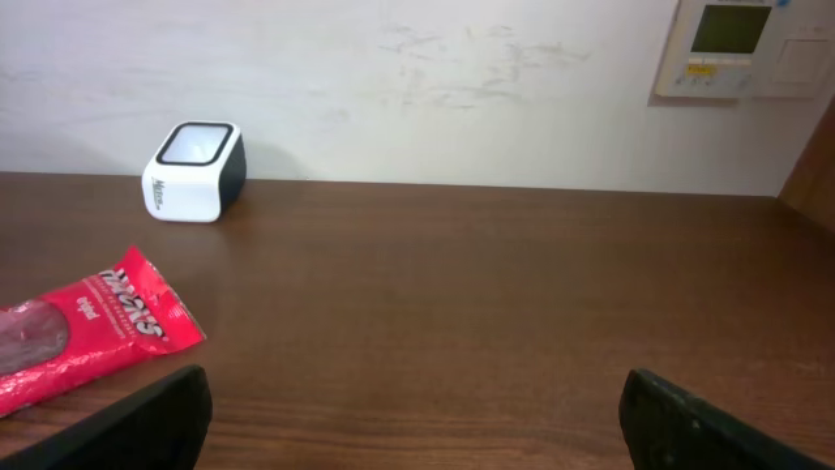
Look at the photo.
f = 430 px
Would a move to the left bring the gripper in line with the red bag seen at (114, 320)? Write 1 for yes and 0 for no. 1
How far forward, along the gripper's axis, is the red bag from the tips of the jaws? Still 18 cm.
